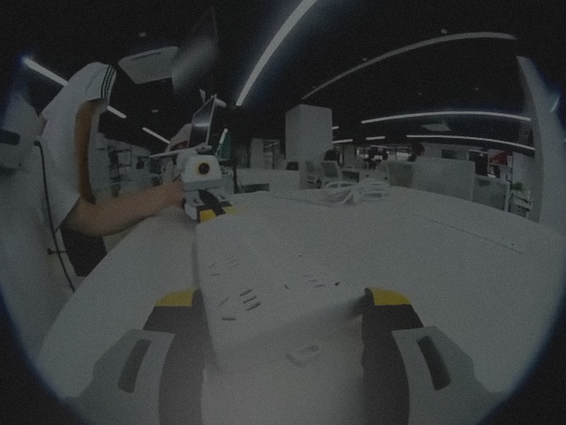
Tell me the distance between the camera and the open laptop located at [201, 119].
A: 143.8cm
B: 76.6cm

B

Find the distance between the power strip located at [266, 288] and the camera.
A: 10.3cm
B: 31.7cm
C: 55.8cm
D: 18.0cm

A

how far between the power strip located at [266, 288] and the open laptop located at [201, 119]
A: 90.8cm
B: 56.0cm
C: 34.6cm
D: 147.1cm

A

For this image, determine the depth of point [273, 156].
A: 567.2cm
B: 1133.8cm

A

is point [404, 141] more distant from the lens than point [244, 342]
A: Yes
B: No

A

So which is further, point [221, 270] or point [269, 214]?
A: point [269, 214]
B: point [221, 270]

A

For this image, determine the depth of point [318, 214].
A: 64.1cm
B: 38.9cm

B

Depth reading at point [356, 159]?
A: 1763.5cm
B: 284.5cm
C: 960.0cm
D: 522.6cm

D

